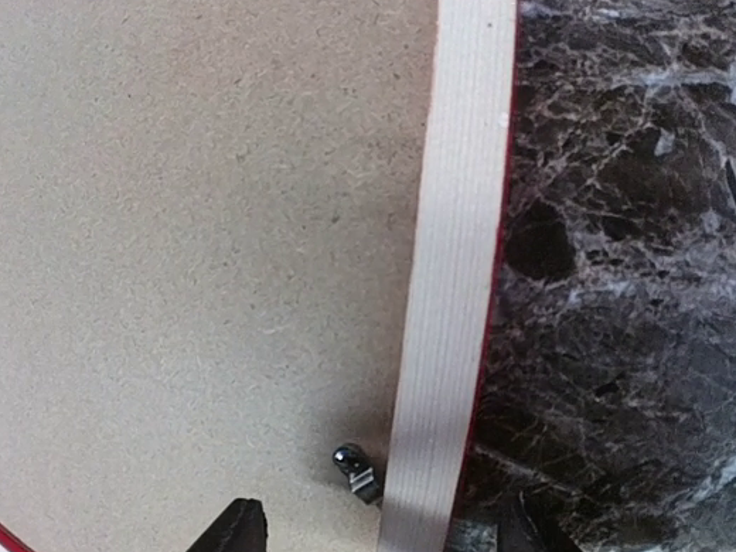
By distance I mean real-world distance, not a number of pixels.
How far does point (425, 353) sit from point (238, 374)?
5.2cm

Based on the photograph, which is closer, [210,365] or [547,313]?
[547,313]

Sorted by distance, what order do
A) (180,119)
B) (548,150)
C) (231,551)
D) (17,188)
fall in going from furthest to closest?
(17,188) → (180,119) → (548,150) → (231,551)

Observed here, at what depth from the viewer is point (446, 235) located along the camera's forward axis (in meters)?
0.104

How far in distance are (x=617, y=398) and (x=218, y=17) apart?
5.64 inches

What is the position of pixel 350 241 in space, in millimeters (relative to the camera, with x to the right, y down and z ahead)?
(-4, -8, 113)

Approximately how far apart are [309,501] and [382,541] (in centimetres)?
2.3

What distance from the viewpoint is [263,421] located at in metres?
0.125

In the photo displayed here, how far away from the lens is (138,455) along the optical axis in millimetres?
142

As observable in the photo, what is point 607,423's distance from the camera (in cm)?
10.1

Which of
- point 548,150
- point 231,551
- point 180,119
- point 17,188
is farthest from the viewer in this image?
point 17,188

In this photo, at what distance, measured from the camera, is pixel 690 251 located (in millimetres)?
91

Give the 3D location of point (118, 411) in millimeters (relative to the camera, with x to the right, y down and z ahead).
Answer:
(-83, 45, 142)

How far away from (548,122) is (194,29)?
10.0 centimetres

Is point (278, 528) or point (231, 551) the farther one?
point (278, 528)

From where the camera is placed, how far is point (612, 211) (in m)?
0.096

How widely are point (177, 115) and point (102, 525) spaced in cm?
15.4

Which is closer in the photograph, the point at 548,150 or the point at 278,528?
the point at 548,150

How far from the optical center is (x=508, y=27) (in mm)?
96

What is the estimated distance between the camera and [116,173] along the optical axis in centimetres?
13.4

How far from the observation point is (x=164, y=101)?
12.6 cm

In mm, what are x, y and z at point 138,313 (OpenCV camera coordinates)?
(-69, 11, 135)

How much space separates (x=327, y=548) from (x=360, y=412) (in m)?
0.046
